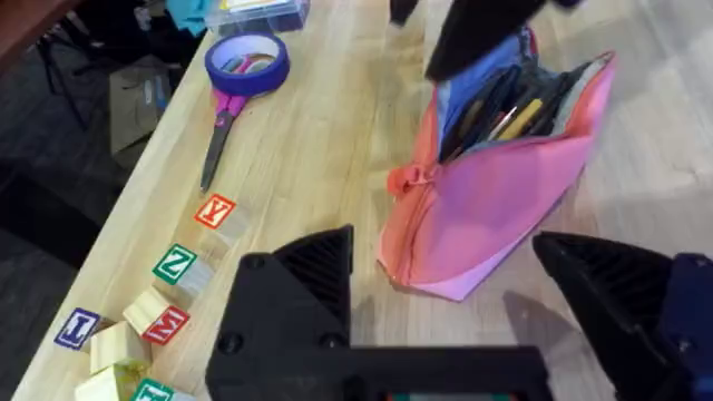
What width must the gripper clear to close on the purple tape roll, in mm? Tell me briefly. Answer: 93 mm
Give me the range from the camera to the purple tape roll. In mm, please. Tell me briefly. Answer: It's 461 mm away.
